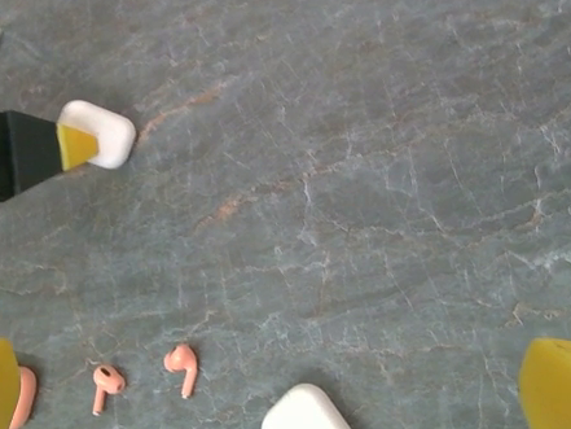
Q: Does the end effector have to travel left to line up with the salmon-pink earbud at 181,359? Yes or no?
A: yes
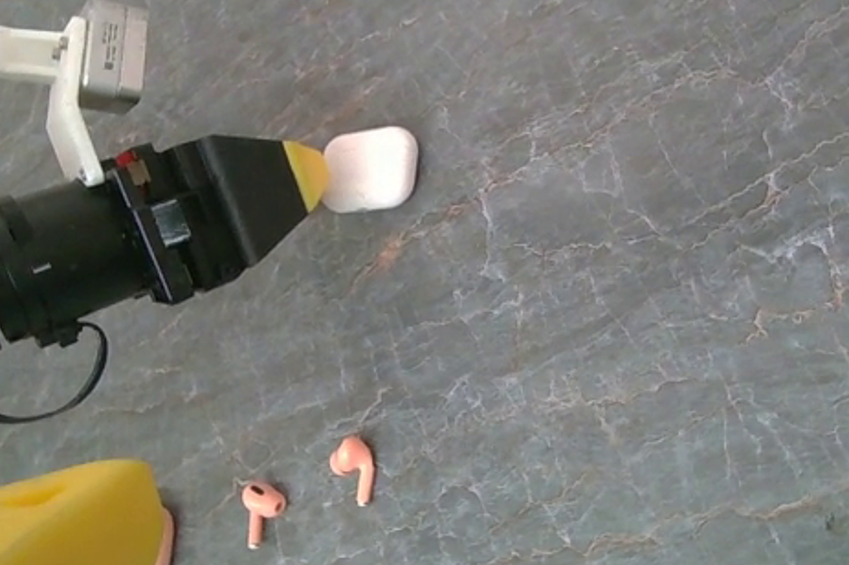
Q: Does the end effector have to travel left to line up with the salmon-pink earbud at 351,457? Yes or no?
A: yes
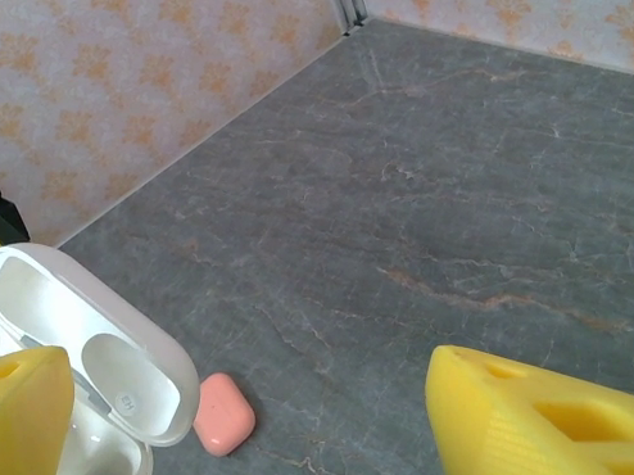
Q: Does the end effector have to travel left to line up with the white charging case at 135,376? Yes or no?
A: yes
